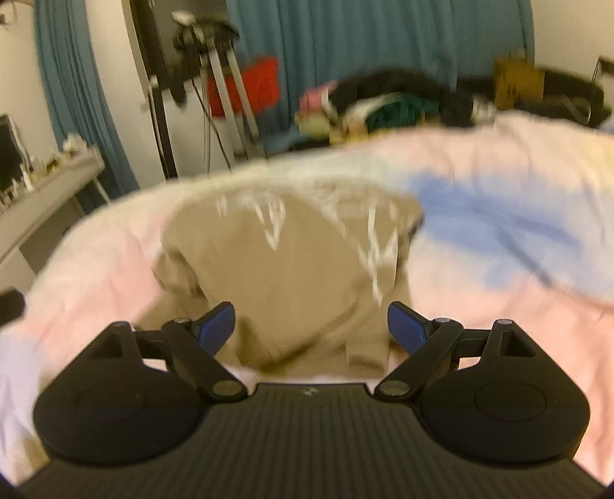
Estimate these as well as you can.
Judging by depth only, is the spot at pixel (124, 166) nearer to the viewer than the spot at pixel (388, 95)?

no

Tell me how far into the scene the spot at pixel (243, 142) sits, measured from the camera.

approximately 99 centimeters

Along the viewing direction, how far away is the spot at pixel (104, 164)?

approximately 132 centimeters

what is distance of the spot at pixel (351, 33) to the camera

approximately 114 centimeters

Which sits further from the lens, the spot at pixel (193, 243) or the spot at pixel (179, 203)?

the spot at pixel (179, 203)

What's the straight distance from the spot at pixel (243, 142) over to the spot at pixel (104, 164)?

approximately 104 centimeters

